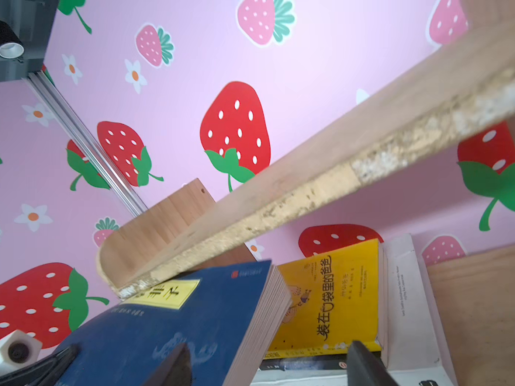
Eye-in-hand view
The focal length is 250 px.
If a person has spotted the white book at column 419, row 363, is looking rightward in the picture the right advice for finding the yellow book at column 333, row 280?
No

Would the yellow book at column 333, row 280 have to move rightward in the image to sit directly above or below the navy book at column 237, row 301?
No

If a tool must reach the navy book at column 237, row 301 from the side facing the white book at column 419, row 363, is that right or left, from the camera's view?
Right

